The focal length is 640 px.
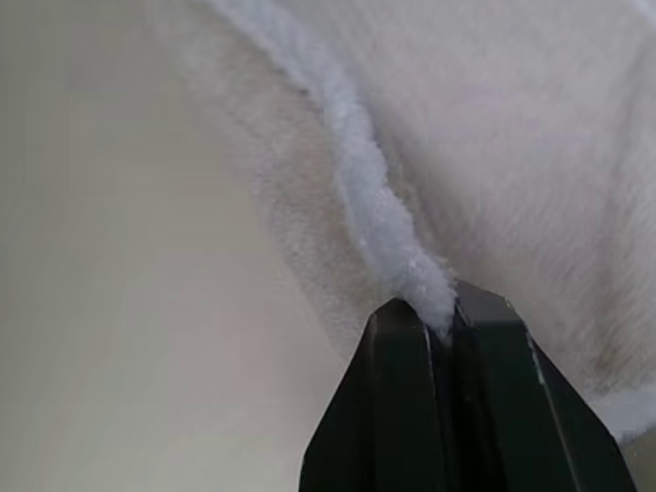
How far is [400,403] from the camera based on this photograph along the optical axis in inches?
2.54

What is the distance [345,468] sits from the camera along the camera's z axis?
0.204ft

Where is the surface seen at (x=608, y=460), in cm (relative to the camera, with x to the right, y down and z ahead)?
(2.7, 2.1, 6.0)

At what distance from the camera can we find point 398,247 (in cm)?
9.2

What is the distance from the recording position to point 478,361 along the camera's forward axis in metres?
0.068

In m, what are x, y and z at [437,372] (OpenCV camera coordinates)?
(0.013, 0.015, 0.073)

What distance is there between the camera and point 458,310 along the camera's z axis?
0.078 meters

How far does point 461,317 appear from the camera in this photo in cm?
7.6

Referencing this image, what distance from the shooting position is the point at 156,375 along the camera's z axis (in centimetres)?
16.8

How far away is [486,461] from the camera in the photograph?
6.1cm

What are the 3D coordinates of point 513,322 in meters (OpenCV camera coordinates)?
(0.022, 0.009, 0.073)

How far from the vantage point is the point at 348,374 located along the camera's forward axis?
7.2 centimetres
